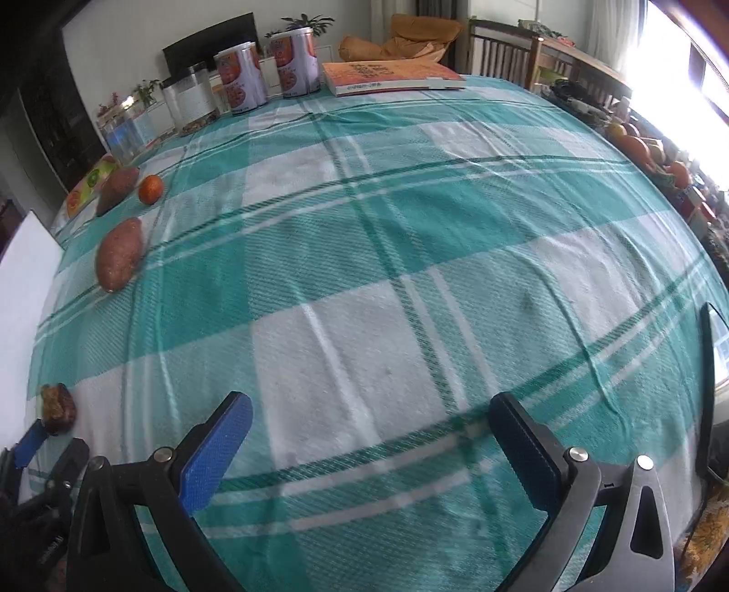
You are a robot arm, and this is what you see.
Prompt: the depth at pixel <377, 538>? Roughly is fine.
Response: Pixel <377, 538> appears at a camera distance of 8 centimeters.

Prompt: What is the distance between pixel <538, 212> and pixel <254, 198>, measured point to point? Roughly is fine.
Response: Pixel <254, 198> lies at a distance from pixel <538, 212> of about 21 centimeters.

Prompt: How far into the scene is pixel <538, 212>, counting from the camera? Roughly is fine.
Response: The distance from the camera to pixel <538, 212> is 17 centimeters.

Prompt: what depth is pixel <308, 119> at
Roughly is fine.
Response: The distance from the camera to pixel <308, 119> is 26 centimeters.

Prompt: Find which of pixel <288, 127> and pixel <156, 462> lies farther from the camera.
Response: When pixel <288, 127> and pixel <156, 462> are compared by camera distance, the farther is pixel <288, 127>.

